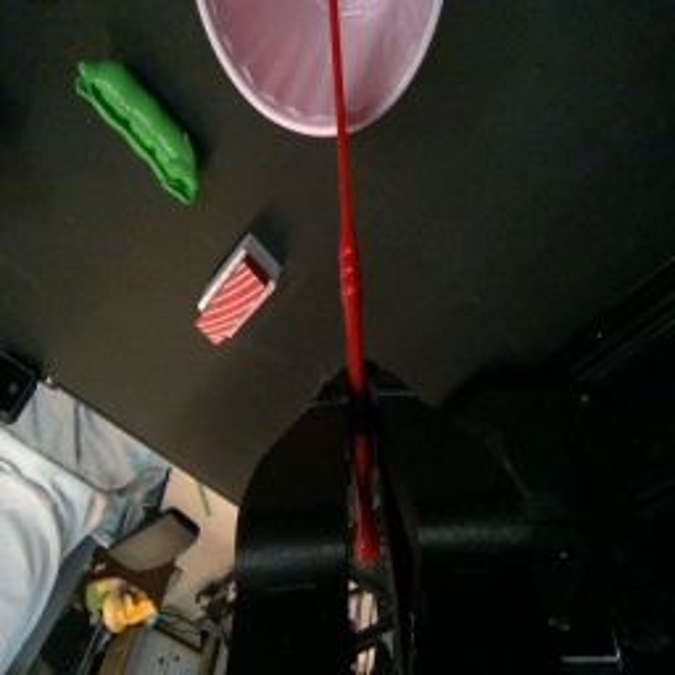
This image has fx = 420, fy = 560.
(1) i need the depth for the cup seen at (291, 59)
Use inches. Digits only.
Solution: 8.1
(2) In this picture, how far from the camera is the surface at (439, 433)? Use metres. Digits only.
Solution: 0.093
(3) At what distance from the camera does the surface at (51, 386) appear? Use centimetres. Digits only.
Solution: 48.2
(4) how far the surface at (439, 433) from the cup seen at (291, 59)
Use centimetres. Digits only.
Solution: 17.2
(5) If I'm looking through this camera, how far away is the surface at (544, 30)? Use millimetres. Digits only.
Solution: 248
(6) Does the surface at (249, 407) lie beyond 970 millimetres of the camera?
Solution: no
